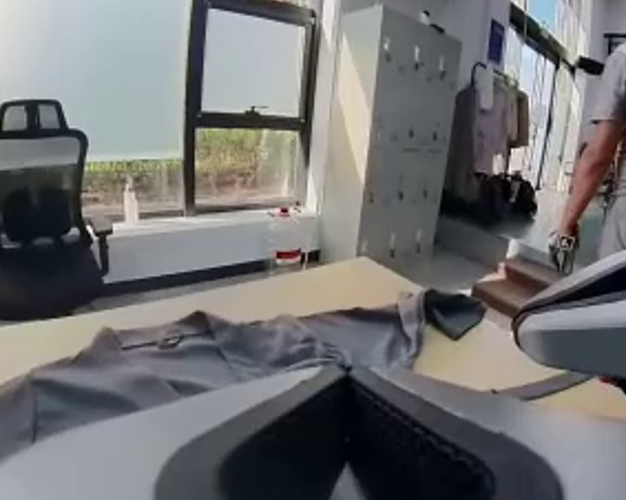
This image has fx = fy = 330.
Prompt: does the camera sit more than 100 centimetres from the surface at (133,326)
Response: No

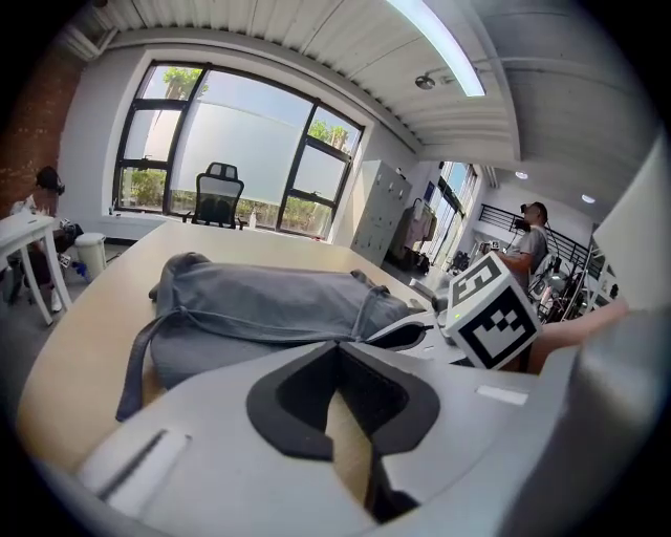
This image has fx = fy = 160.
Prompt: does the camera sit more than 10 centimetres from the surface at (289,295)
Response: Yes

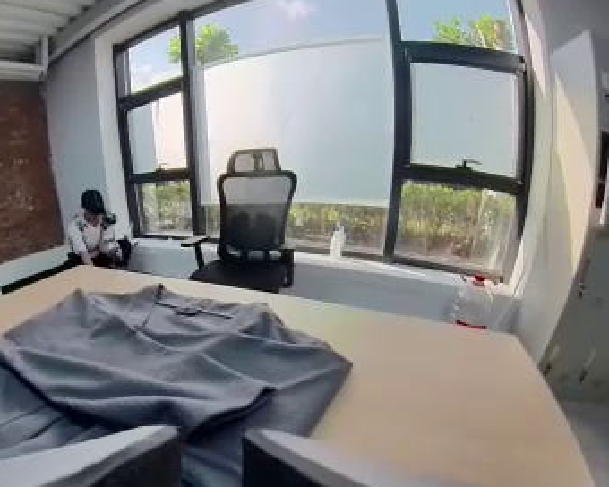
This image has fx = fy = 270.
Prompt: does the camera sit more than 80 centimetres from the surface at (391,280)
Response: Yes

